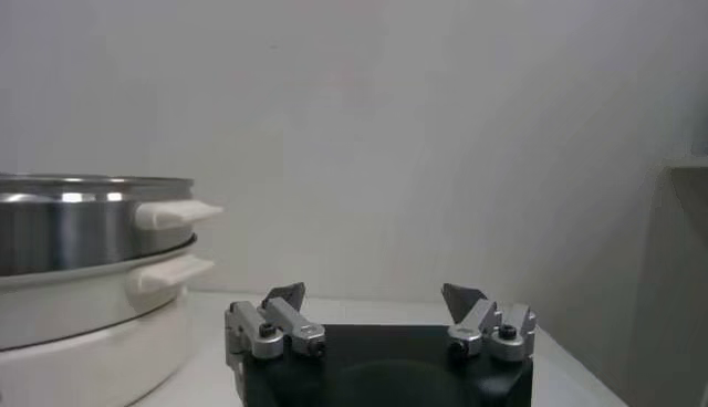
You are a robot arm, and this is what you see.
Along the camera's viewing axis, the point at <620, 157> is 67.5 centimeters out.
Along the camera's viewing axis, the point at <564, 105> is 66.6 centimeters out.
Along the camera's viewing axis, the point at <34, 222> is 28.1 centimeters out.
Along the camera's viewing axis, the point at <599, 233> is 69.3 centimeters out.
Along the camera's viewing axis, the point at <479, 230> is 69.5 centimeters out.
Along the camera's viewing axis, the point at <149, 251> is 35.4 centimeters out.
